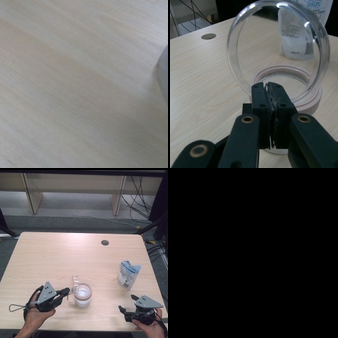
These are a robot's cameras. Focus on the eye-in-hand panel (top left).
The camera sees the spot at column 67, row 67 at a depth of 21 centimetres.
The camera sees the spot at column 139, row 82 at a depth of 21 centimetres.
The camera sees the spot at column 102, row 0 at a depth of 28 centimetres.
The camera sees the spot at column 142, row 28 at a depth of 26 centimetres.
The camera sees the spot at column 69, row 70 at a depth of 21 centimetres.
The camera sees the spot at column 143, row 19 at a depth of 27 centimetres.
